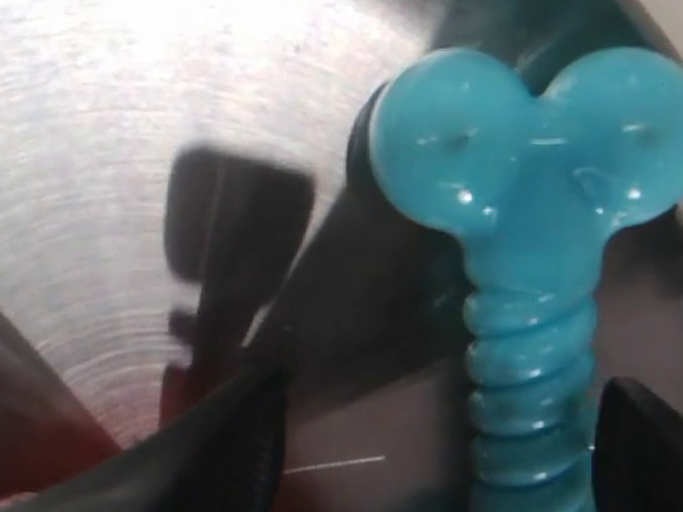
<question>Which side is the turquoise bone near (533, 292) on compared to the silver plate near (125, 111) in the image, right or left?
A. right
B. left</question>
<answer>A.</answer>
<question>In the wrist camera image, which vertical direction is the turquoise bone near (533, 292) from the silver plate near (125, 111)? Choose down or up.
A. down
B. up</question>
<answer>A.</answer>
